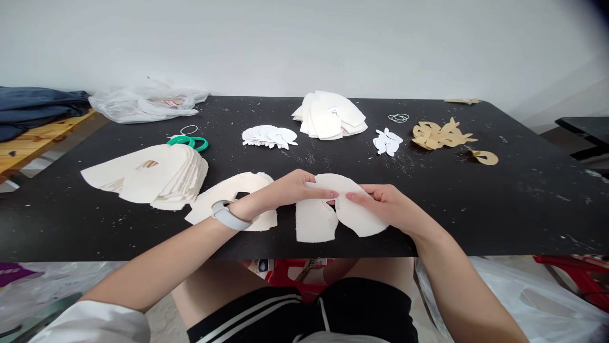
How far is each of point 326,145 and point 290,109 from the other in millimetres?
228

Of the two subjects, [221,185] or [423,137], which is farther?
[423,137]

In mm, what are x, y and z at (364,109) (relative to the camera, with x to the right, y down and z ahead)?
(192, -270, 493)

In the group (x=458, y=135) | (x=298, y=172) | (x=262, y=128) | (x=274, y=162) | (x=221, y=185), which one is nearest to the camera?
(x=298, y=172)

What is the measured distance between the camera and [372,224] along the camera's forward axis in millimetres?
210

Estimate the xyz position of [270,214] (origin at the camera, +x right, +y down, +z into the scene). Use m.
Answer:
(-0.062, 0.101, 0.255)

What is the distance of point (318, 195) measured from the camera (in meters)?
0.227

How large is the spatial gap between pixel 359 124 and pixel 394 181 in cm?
21.3

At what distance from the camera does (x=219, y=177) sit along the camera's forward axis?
30.6 centimetres

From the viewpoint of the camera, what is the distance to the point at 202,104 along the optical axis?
47.6 centimetres

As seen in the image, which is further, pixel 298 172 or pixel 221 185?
pixel 221 185

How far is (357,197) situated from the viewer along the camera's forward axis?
0.735 ft

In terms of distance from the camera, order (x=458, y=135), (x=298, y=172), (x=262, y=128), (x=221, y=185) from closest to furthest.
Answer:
(x=298, y=172) < (x=221, y=185) < (x=262, y=128) < (x=458, y=135)

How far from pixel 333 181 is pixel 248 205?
5.32 inches

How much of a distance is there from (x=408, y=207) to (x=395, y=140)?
27.9cm

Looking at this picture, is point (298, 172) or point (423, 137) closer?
point (298, 172)

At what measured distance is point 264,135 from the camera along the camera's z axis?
357mm

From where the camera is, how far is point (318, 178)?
244 mm

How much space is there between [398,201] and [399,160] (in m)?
0.194

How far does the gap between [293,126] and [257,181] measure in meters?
0.235

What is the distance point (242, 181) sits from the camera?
0.296m

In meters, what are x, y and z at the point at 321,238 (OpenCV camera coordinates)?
(0.023, 0.143, 0.236)

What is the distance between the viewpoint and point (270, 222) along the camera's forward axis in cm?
24.9
